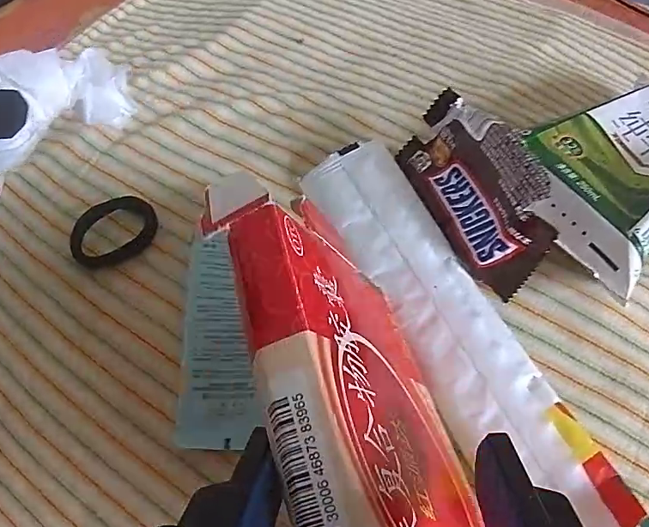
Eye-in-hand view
### Could you check which is nearer to the camera, the point at column 557, row 172 or the red box at column 372, row 436?
Looks like the red box at column 372, row 436.

### Where along the depth axis is the point at column 425, row 153, counting from the camera? In centimetres, please.
It's 22.4 centimeters away.

### Please tell me the depth of the point at column 387, row 279 as seen from the camera. In centimetres, please.
Maybe 19.5 centimeters.

### Depth comparison between the point at column 19, row 278 and the point at column 330, row 377: which is farther?
The point at column 19, row 278, by depth.

### How far does the camera sit from the point at column 287, row 15? In centimetres, please.
Roughly 31.3 centimeters.

### Give me the depth of the point at column 15, row 103. In centimetres, please.
Depth: 17.0 centimeters.

### From the point at column 19, row 278, how far is the point at column 425, row 153? In centimetres, please.
My estimate is 19.3 centimeters.

### If you stretched a string from the point at column 287, row 15 straight to the red box at column 372, row 436, how long would it be? In centimetres, please.
Approximately 28.7 centimeters.

